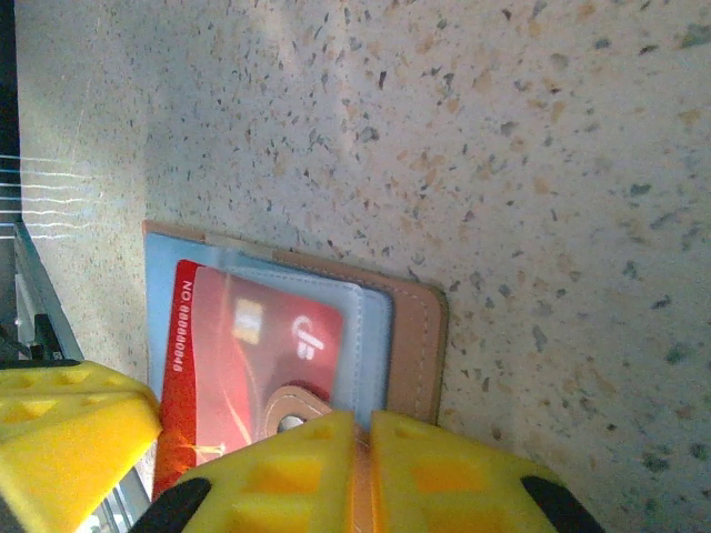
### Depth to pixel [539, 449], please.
About 3.0 in.

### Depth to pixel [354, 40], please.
About 3.9 in.

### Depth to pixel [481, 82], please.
About 3.1 in.

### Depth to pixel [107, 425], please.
About 4.7 in.

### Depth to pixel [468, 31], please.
About 3.1 in.

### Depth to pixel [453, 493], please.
About 2.3 in.

